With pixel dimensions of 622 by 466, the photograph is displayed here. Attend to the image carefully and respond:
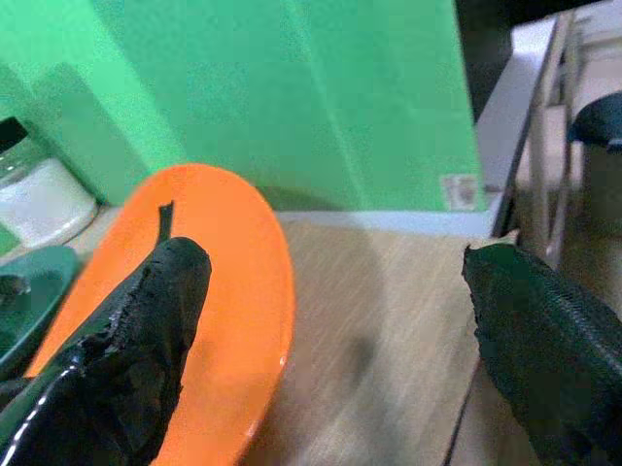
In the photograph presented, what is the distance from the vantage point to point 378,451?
0.533ft

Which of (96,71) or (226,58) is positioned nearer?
(226,58)

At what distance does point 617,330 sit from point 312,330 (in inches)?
6.96

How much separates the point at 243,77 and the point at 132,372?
237 mm

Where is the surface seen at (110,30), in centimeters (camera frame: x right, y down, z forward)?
(-15.5, -15.4, 30.2)

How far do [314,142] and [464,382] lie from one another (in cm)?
17.5

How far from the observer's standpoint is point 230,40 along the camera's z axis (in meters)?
0.25

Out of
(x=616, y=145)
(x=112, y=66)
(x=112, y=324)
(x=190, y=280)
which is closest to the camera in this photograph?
(x=112, y=324)

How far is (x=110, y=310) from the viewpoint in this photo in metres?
0.07

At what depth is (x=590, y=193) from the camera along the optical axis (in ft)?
2.82

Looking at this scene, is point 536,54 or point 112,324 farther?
point 536,54

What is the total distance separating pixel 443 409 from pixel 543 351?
0.11 metres

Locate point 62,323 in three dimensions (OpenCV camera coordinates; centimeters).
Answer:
(-18.8, 7.2, 29.6)

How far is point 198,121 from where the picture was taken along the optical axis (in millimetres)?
323

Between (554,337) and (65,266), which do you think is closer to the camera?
(554,337)

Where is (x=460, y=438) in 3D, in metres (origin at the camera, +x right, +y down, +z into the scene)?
(0.061, 0.086, 0.160)

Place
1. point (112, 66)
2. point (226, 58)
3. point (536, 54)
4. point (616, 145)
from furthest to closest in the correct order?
point (616, 145) → point (536, 54) → point (112, 66) → point (226, 58)

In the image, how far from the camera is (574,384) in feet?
0.20

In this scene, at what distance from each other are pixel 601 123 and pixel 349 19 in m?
0.83

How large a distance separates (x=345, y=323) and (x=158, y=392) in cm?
16.0

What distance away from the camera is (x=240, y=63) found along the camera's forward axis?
25.7 centimetres

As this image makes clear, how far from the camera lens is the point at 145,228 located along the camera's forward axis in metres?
0.31

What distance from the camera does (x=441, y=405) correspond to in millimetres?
167
